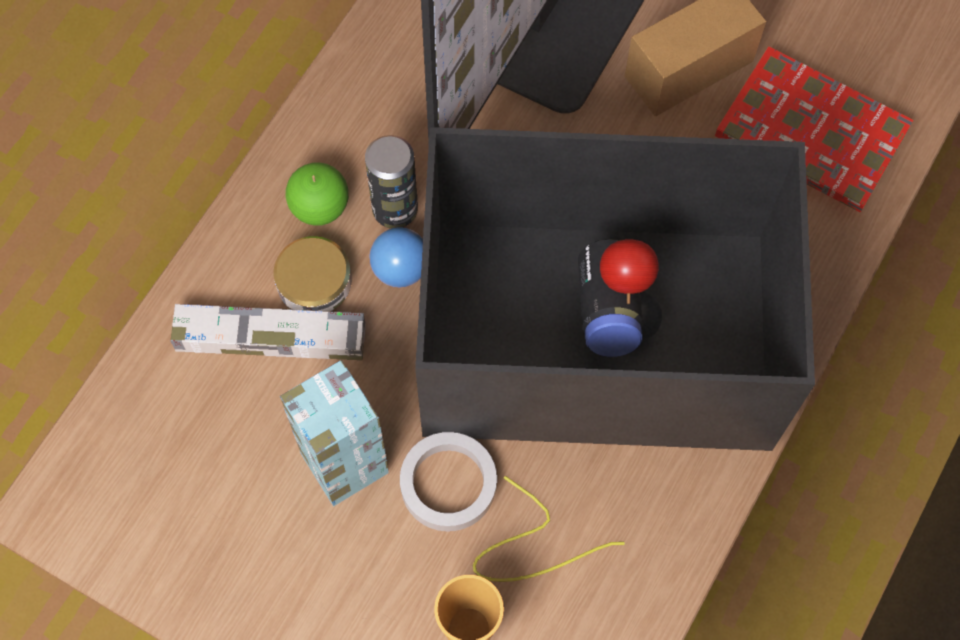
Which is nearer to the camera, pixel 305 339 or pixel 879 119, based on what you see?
pixel 305 339

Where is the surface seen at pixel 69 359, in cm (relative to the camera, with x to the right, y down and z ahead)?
(-69.2, 6.7, 256.2)

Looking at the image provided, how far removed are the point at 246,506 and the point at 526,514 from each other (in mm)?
299

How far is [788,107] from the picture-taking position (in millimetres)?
1784

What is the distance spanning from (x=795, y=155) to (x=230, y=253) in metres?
0.639

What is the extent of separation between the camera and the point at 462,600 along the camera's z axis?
5.084 feet

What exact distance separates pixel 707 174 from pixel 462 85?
274 millimetres

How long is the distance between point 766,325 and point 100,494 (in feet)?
2.447

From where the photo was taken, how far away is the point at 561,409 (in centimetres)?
154.5

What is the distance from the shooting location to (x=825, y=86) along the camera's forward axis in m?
1.794

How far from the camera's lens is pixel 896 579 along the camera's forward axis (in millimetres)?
2365

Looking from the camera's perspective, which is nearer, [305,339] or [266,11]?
[305,339]

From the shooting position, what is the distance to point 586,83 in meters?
1.803

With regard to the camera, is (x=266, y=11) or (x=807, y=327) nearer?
(x=807, y=327)

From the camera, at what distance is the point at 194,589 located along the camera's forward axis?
159.0cm

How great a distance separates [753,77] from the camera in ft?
5.900

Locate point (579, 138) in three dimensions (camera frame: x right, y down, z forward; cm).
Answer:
(10.1, -18.4, 153.9)
